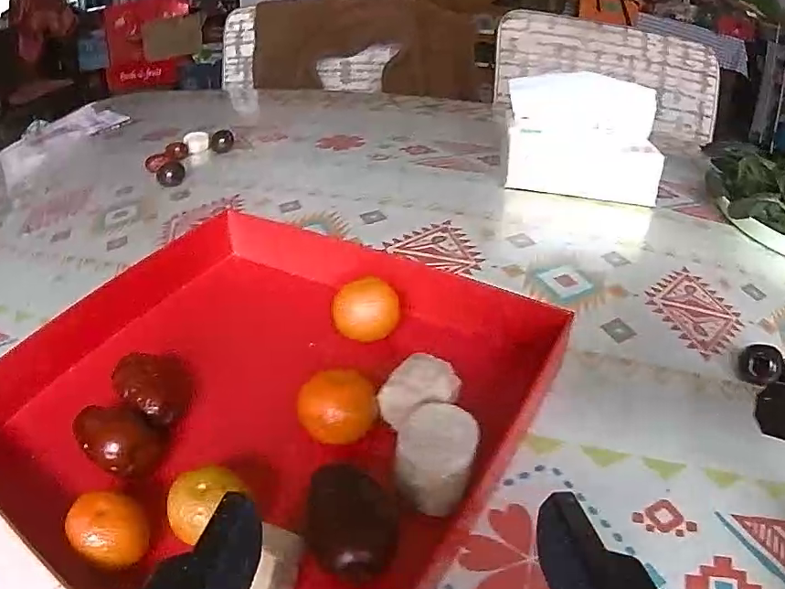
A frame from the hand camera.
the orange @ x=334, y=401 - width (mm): 34
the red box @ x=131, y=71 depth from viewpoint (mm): 2294
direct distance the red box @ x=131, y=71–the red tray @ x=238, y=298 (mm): 2694
